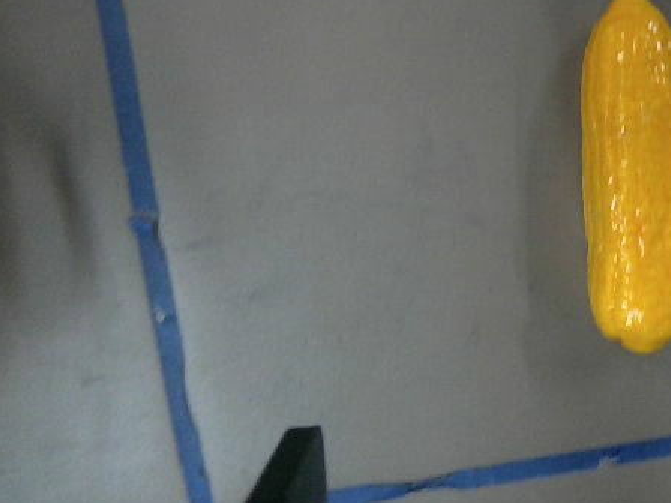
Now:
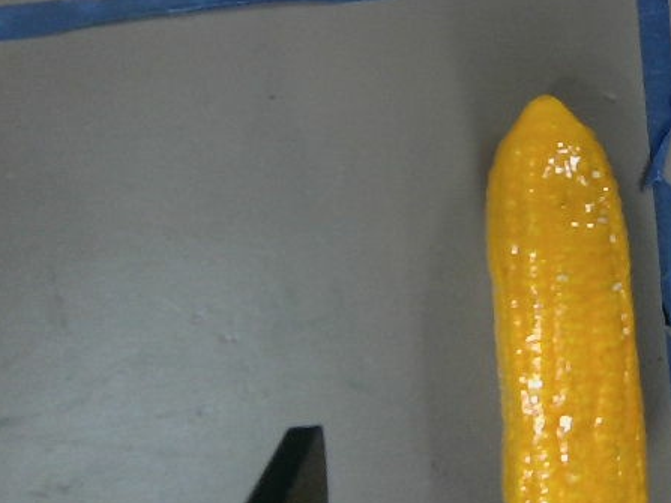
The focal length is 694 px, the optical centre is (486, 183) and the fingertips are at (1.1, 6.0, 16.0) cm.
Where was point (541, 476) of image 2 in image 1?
[625, 272]
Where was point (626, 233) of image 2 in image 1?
out of view
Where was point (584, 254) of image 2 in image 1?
[661, 102]
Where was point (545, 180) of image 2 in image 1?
[632, 47]
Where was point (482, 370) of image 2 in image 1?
[568, 213]
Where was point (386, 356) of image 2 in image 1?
[498, 200]
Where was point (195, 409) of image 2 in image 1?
[353, 235]
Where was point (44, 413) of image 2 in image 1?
[238, 235]
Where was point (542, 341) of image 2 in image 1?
[628, 169]
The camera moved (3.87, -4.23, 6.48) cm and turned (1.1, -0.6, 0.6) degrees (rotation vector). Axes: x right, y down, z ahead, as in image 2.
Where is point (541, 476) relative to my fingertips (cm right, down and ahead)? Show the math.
In image 1: (625, 272)
Lens distortion: small
Corrected for the turn = (625, 272) rotated by (-1.1, 0.6, -0.6) degrees = (634, 284)
Shift in y = 284 − 476 = -192 px
Pixels from centre = 284 − 183 = 101 px
Depth = (focal length × move down − pixels from centre × move ahead) ÷ shift = (694 × (-4.23) − 101 × 6.48) ÷ (-192) = (-2935.62 − 654.48) ÷ (-192) = -3590.1 ÷ (-192) = 18.7 cm
Right of the camera = (x − centre x) × depth ÷ focal length = (541 − 486) × 18.7 ÷ 694 = 1.5 cm
Down from the camera = (y − centre y) × depth ÷ focal length = (476 − 183) × 18.7 ÷ 694 = 7.9 cm
Offset = (right, down, depth) − fingertips = (1.5, 7.9, 18.7) − (1.1, 6.0, 16.0) = (0.4, 1.9, 2.7) cm
Would the fingertips close on that exact spot? no
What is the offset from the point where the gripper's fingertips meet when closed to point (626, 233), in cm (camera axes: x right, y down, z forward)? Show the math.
In image 1: out of view, so can't triangulate
Depth by eye ≈ 19.9 cm
Right of the camera = (x − centre x) × depth ÷ focal length = (626 − 486) × 19.9 ÷ 694 = 4.0 cm
Down from the camera = (y − centre y) × depth ÷ focal length = (233 − 183) × 19.9 ÷ 694 = 1.4 cm
Offset = (right, down, depth) − fingertips = (4.0, 1.4, 19.9) − (1.1, 6.0, 16.0) = (2.9, -4.6, 3.9) cm
Would the fingertips close on that exact spot? no
